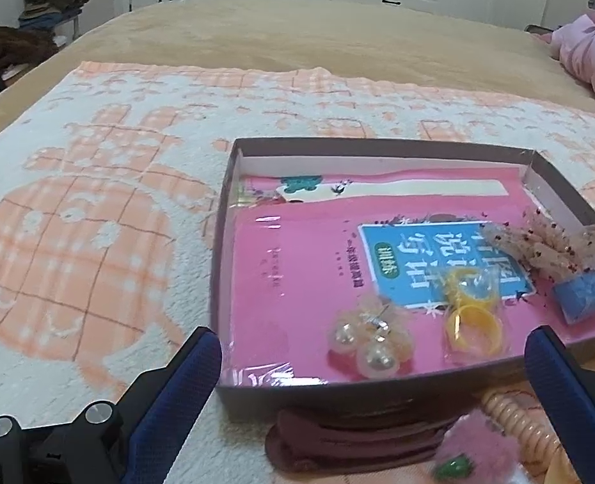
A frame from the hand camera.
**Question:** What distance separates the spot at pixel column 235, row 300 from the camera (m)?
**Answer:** 0.244

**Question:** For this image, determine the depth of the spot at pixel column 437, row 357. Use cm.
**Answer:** 21.2

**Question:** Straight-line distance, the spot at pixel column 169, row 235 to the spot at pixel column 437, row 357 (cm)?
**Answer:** 20.4

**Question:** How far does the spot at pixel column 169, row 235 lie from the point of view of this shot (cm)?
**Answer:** 28.5

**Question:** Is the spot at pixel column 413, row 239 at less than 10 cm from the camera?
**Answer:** No.

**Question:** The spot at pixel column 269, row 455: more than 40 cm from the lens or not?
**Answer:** No.

